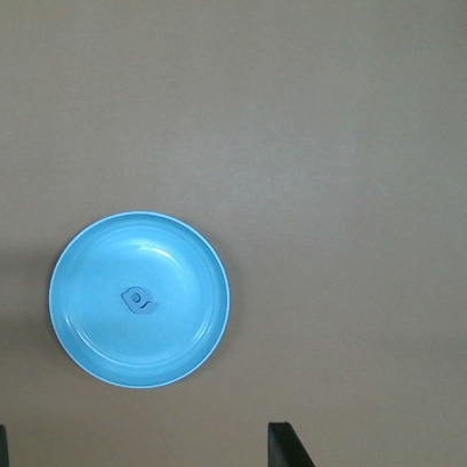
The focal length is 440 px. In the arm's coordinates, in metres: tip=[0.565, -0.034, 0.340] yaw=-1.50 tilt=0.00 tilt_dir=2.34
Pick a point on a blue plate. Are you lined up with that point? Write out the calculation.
Blue plate: pixel (138, 290)
Where the gripper would land: (155, 287)
Error right in the image ≈ -0.019 m
Error up in the image ≈ -0.003 m
Image right, in the arm's axes = (cos(yaw), sin(yaw)) = (cos(-1.50), sin(-1.50)) = (0.071, -0.997)
Image up, in the arm's axes = (-sin(yaw), cos(yaw)) = (0.997, 0.071)
Move = error right * image right + error up * image up = -0.019 * (0.071, -0.997) + (-0.003) * (0.997, 0.071) = (-0.004, 0.019) m
New position = tip + move = (0.565, -0.034) + (-0.004, 0.019) = (0.561, -0.015) m
Distance to move = sqrt((-0.004)^2 + 0.019^2) = 0.019 m
Lined up (within 0.02 m)? 0.019 < 0.02, so yes
